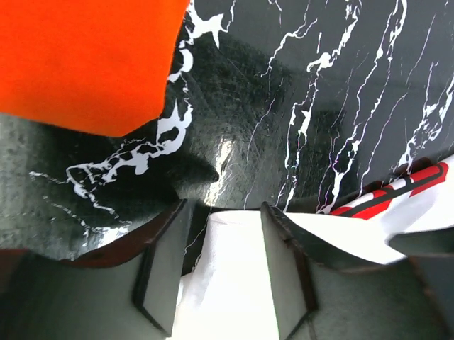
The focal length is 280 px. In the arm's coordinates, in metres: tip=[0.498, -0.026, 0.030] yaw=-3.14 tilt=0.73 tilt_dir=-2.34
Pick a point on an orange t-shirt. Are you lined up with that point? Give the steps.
Orange t-shirt: at (86, 63)
Where the gripper would land if lowered straight down: (209, 196)
Error right in the image ≈ -0.058 m
Error up in the image ≈ 0.072 m
Image right, in the arm's axes = (cos(yaw), sin(yaw)) = (cos(-3.14), sin(-3.14)) = (-1.000, -0.002)
Image up, in the arm's axes = (-sin(yaw), cos(yaw)) = (0.002, -1.000)
Move = error right × image right + error up × image up = -0.058 × (-1.000, -0.002) + 0.072 × (0.002, -1.000) = (0.058, -0.072) m
New position = tip + move = (0.498, -0.026) + (0.058, -0.072) = (0.556, -0.098) m
Distance to move = √(0.058² + (-0.072)²) = 0.092 m
Lined up (within 0.02 m)? 0.092 ≥ 0.02, so no
